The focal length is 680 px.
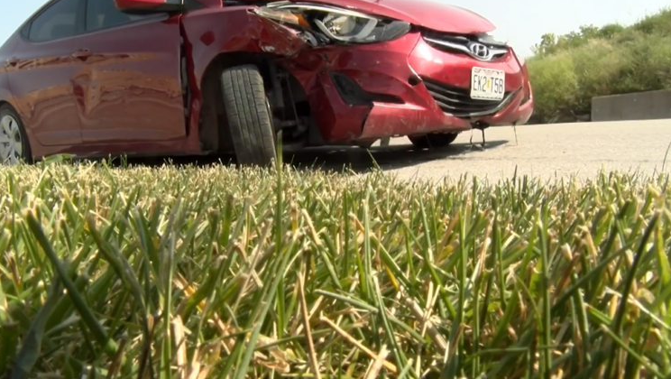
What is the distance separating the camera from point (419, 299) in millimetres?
1034

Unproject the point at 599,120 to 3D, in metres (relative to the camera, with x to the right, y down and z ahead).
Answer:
(1.28, -0.33, 3.33)

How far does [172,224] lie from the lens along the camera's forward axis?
3.47ft

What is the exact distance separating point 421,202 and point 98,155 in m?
3.43

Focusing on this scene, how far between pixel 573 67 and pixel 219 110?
179 cm

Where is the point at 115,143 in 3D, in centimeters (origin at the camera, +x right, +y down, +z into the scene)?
(-134, -28, 414)

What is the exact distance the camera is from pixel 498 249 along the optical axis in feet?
3.15

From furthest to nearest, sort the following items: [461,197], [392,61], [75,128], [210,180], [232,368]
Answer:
[75,128], [392,61], [210,180], [461,197], [232,368]

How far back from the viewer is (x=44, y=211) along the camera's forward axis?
4.75 ft

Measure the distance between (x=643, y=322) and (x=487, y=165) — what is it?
211 centimetres

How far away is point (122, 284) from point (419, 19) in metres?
2.63

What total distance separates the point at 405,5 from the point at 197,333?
9.31 feet

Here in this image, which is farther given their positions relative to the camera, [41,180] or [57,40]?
[57,40]

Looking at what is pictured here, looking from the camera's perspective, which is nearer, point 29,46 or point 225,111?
point 225,111

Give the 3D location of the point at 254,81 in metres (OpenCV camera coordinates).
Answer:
(-0.39, -0.52, 3.31)

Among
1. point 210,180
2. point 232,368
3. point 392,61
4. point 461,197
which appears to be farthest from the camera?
point 392,61

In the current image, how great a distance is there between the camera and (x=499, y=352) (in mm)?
825

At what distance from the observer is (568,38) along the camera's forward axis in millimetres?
2600

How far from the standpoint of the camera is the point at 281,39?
3.23m

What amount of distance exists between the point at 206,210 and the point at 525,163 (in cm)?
175

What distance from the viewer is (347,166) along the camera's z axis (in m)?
3.27

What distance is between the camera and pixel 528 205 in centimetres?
169

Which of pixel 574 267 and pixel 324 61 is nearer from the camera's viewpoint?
pixel 574 267
